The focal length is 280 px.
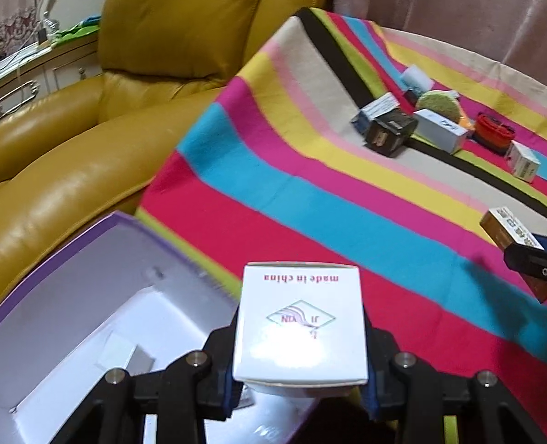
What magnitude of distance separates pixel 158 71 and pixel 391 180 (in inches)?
22.37

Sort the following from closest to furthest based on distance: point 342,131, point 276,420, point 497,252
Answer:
point 276,420
point 497,252
point 342,131

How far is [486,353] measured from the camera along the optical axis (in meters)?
0.148

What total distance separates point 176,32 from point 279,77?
309mm

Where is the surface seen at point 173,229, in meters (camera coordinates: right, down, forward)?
(-0.090, 0.006, 0.247)

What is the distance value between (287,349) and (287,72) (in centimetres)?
33.9

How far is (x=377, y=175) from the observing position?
30.5 cm

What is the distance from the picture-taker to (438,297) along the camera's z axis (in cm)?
18.9

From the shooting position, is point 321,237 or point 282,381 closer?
point 282,381

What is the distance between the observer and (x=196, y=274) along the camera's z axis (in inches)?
8.19

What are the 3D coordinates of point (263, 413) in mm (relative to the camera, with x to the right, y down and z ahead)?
(-9, 115, 144)

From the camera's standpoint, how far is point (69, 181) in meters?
0.251

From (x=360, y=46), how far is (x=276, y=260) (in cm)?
39.0

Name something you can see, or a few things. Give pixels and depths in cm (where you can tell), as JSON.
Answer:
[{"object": "open purple cardboard box", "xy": [45, 267]}, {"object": "shiny yellow leather armchair", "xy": [150, 60], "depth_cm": 54.5}, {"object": "matt woven striped tablecloth", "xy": [344, 220], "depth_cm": 25.1}, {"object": "glossy white cardboard box", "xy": [300, 321], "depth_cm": 8.4}]

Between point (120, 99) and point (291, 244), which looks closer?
point (291, 244)

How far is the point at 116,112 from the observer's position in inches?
26.08

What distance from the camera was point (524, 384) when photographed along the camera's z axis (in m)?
0.120

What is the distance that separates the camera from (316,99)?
35.1 centimetres
